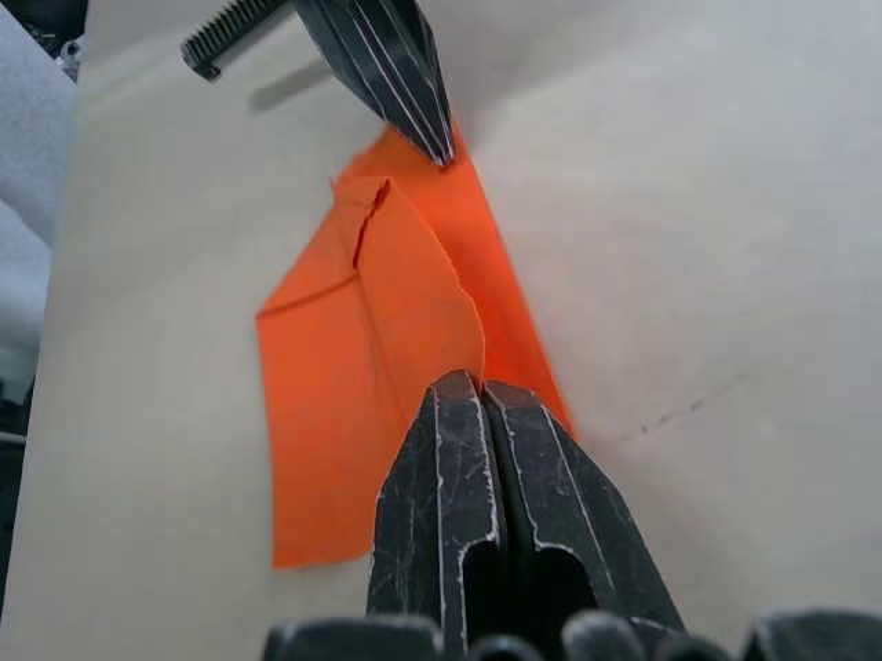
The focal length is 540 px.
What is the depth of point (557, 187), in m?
0.131
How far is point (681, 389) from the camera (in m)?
0.103
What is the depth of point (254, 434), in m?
0.133
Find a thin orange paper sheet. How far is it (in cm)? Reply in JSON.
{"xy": [400, 296], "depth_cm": 12.6}
